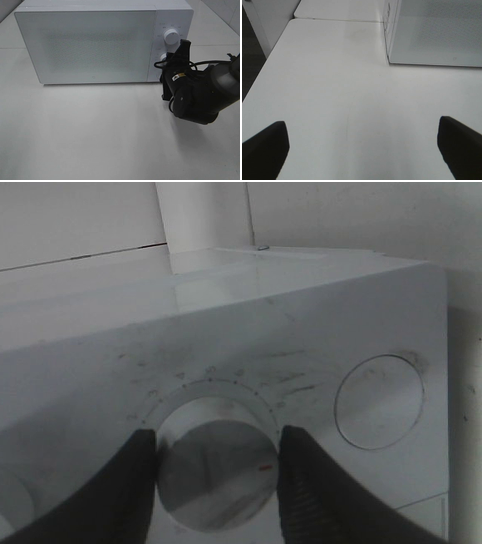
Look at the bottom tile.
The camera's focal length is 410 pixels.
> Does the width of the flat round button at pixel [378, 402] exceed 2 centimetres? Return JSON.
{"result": true}
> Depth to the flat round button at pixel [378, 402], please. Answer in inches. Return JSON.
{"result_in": 5.9}
